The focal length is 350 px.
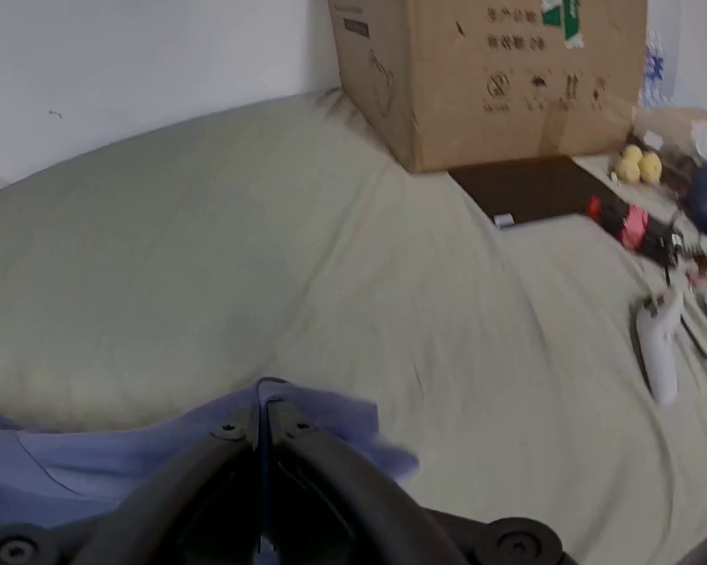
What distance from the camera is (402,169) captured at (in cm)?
57.3

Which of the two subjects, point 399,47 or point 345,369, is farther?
point 399,47

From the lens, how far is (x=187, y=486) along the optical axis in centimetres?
6.0

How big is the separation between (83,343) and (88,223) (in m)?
0.321

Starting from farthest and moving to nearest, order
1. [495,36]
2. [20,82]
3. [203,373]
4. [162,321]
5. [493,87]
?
[20,82] > [493,87] > [495,36] > [162,321] > [203,373]

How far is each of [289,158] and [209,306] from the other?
0.364m

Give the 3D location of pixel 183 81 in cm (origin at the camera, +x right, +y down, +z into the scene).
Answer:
(-47.9, -60.3, 84.4)

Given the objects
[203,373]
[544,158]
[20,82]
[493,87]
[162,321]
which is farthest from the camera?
[20,82]

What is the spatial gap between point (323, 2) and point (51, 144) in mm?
1012

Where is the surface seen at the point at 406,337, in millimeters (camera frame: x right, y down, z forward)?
(53, 53, 345)

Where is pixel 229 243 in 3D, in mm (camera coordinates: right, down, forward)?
(-169, -53, 458)

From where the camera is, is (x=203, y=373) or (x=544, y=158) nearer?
(x=203, y=373)

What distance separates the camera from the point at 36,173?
815 mm

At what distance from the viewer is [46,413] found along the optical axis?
26.8 centimetres

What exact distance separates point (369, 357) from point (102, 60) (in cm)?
110.3

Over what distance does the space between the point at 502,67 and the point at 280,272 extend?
449 mm

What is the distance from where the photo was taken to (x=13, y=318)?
0.362 m

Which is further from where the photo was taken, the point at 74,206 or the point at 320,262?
the point at 74,206

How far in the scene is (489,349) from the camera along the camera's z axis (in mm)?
328

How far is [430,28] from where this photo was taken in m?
0.395

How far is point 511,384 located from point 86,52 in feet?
4.102

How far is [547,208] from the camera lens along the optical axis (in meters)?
0.474

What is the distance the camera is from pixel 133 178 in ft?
2.105
